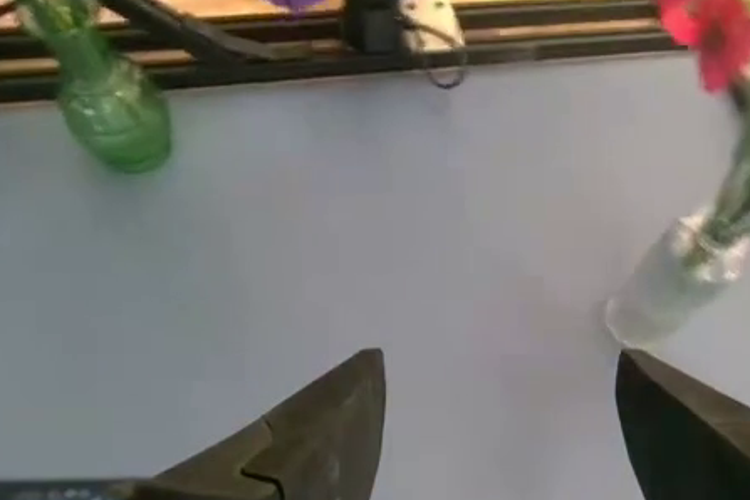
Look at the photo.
Input: how far forward must the claw go to be level with the green vase at (113, 104)
Output: approximately 31.8cm
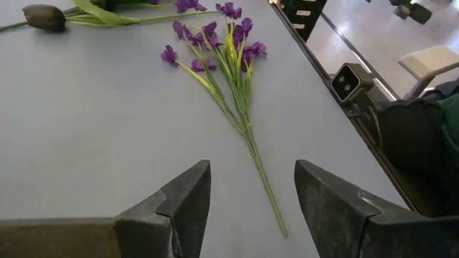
Input: how far forward must the claw go to be level with the dark bud at (45, 18)
Output: approximately 25.6cm
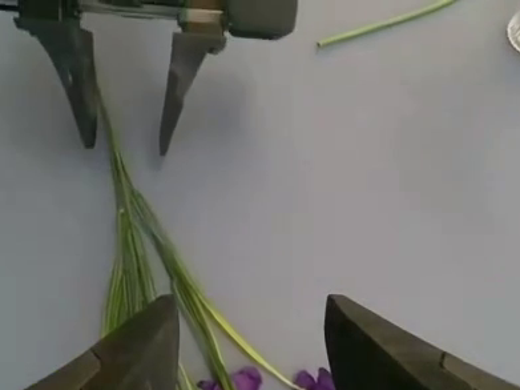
Input: how far forward must the claw go to be level with the green flower stem at (395, 21)
Output: approximately 29.4cm
